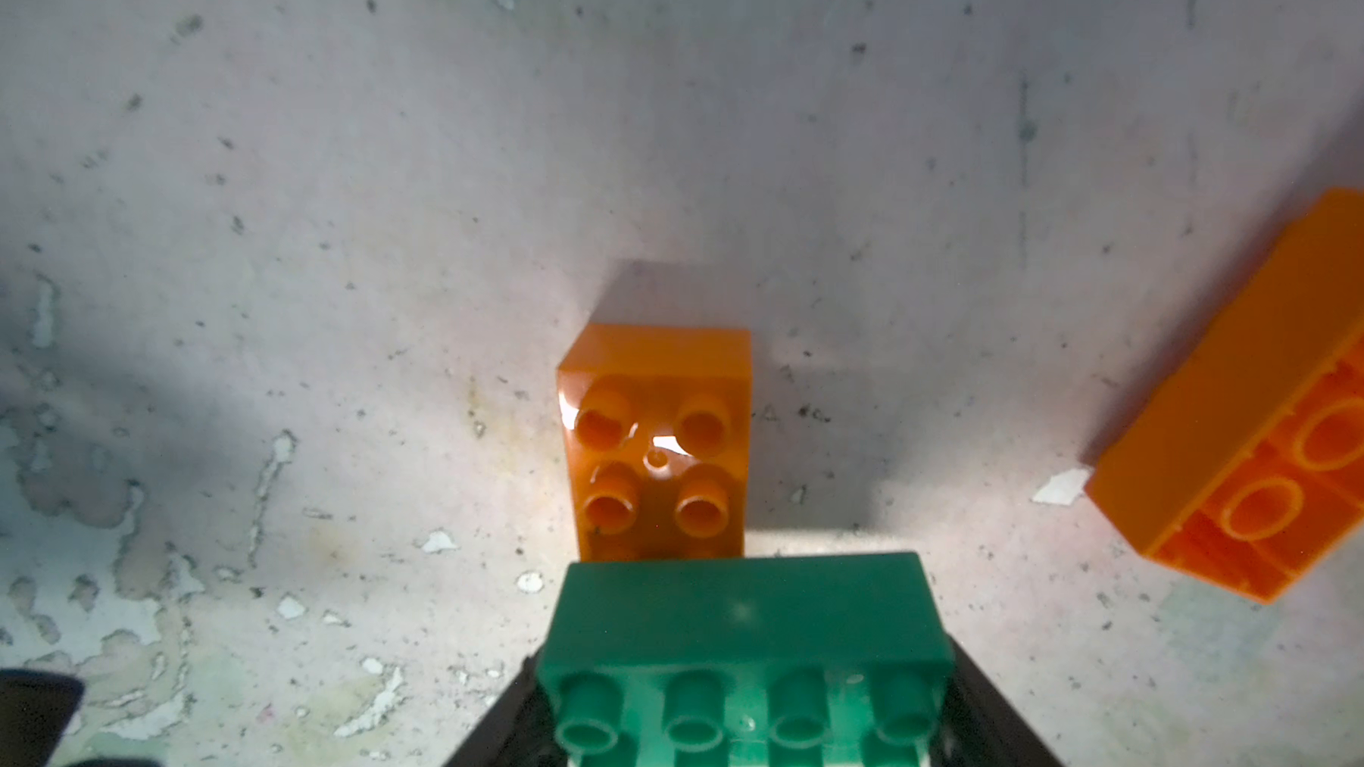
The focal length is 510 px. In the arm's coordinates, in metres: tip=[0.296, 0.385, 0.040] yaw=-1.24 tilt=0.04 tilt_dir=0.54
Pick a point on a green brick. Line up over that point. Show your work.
Green brick: at (748, 618)
Where the gripper would land: (737, 655)
Gap right in the image ≈ 0.002 m
Gap up in the image ≈ 0.019 m
Image right, in the arm's axes = (cos(yaw), sin(yaw)) = (cos(-1.24), sin(-1.24)) = (0.325, -0.946)
Image up, in the arm's axes = (-sin(yaw), cos(yaw)) = (0.946, 0.325)
Move = gap right · image right + gap up · image up = 0.002 · (0.325, -0.946) + 0.019 · (0.946, 0.325) = (0.019, 0.004) m
Goal = tip + move = (0.296, 0.385) + (0.019, 0.004) = (0.315, 0.389) m
Distance to move = √(0.019² + 0.004²) = 0.019 m
Lined up already (within 0.02 m)? 0.019 < 0.02, so yes
